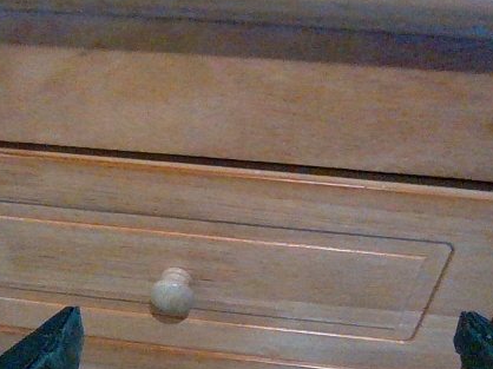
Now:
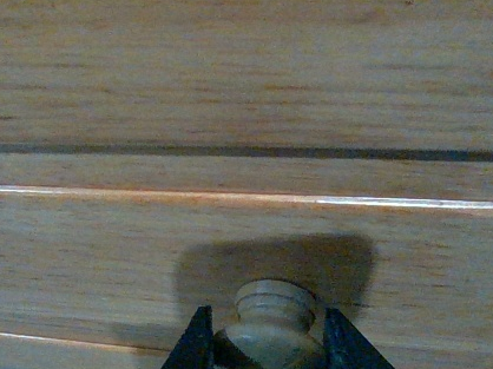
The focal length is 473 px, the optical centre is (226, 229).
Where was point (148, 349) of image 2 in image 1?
out of view
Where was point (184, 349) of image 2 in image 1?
on the gripper
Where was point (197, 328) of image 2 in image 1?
on the gripper
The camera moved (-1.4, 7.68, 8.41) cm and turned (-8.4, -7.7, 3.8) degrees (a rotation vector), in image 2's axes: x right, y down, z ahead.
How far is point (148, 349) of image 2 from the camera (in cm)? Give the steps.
Match in image 1: out of view, so can't triangulate
Estimated depth: about 14.2 cm
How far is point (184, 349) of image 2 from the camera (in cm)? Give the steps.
Match in image 1: it moves with the camera, so can't triangulate
Estimated depth: about 8.0 cm
